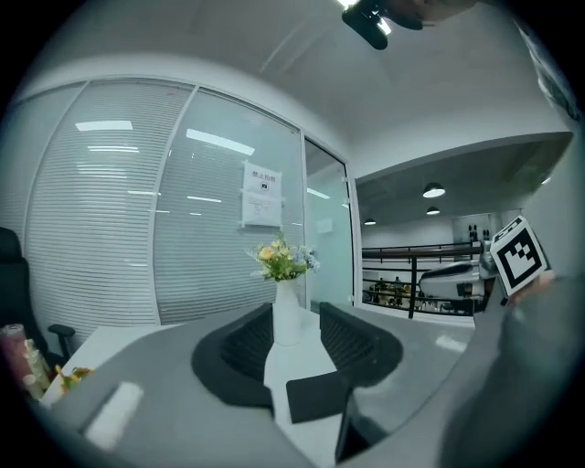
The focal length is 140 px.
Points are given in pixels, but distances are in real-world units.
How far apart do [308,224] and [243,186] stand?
0.63 metres

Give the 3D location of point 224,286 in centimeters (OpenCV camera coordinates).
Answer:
(-42.1, 30.6, 75.7)

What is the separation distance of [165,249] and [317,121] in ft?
6.68

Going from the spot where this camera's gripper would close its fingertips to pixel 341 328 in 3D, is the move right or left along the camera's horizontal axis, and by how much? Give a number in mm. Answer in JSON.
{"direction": "right", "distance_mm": 24}

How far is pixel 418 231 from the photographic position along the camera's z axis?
3912 millimetres

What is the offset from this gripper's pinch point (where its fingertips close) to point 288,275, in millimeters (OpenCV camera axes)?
(-25, 68, 304)

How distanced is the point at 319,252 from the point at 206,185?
179.6cm

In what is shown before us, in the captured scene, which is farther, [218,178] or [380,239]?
[380,239]

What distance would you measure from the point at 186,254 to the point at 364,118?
2843 mm

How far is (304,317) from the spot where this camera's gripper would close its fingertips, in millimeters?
580

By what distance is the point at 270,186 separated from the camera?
1.00m

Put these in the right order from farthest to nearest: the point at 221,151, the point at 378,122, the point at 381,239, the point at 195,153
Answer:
the point at 381,239, the point at 378,122, the point at 221,151, the point at 195,153

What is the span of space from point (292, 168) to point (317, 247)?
4.399ft

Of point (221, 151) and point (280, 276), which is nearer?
point (280, 276)

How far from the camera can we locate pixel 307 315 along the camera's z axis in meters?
0.60

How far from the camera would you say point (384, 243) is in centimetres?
484.1

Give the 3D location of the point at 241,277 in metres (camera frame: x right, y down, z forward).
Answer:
(-0.333, 0.265, 0.830)

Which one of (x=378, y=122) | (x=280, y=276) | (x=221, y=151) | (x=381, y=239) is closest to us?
(x=280, y=276)

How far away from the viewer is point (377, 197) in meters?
4.56

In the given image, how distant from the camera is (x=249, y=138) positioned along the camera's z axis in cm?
91.4

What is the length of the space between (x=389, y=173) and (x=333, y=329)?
2.24 m

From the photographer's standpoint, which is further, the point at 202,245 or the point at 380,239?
the point at 380,239

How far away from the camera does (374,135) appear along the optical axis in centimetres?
160.8

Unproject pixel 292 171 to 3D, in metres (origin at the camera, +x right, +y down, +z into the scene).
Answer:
(-0.010, -0.579, 1.166)

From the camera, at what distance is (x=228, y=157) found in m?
0.81

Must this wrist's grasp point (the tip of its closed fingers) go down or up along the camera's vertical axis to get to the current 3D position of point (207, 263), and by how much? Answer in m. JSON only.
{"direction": "down", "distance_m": 0.106}

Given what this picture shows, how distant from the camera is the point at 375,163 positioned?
164.3 cm
